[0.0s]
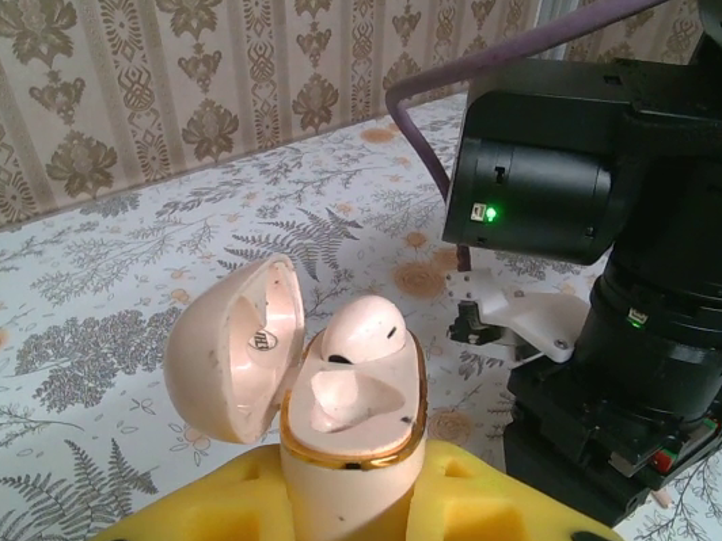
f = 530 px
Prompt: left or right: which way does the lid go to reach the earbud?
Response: right

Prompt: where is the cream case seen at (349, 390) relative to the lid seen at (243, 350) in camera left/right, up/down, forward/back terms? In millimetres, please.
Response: right by 18, down by 6, back by 5

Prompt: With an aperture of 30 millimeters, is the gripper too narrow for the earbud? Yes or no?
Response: No

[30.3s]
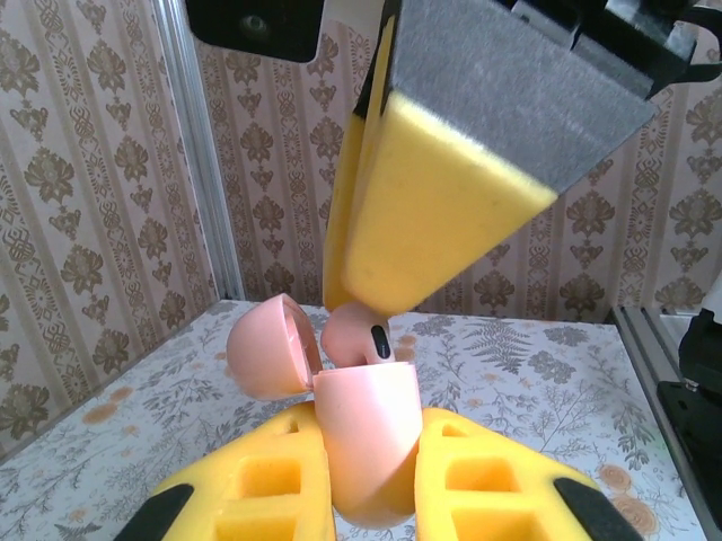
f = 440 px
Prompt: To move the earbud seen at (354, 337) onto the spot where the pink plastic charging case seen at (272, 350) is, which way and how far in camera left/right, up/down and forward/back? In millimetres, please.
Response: left by 15, down by 0, back by 13

